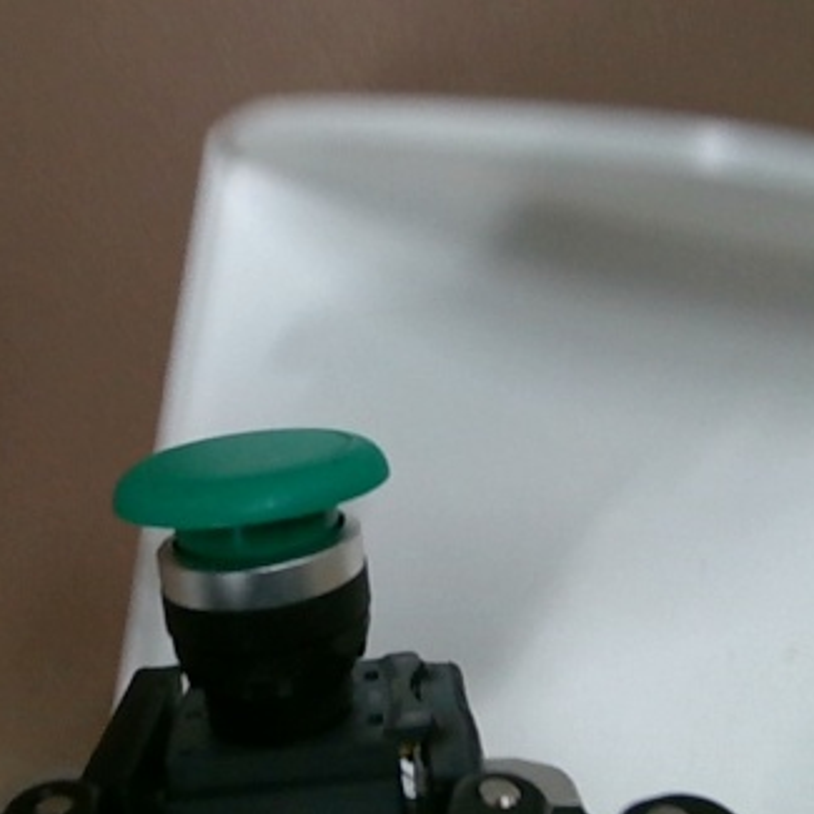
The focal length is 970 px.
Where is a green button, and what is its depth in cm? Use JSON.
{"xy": [249, 484], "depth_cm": 12.8}
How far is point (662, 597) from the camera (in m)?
0.261
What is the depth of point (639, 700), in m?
0.261
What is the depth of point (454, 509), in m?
0.261
